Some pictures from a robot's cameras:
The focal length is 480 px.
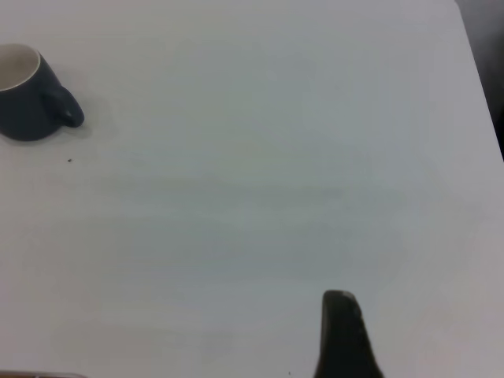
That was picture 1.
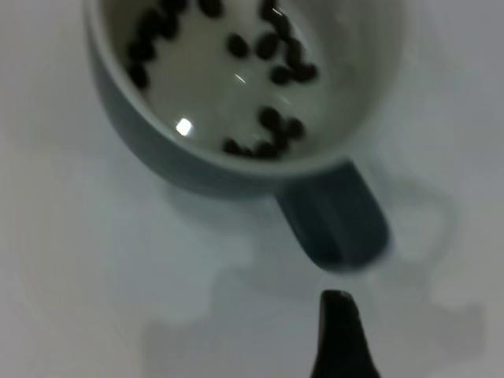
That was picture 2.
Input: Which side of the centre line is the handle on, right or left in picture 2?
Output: right
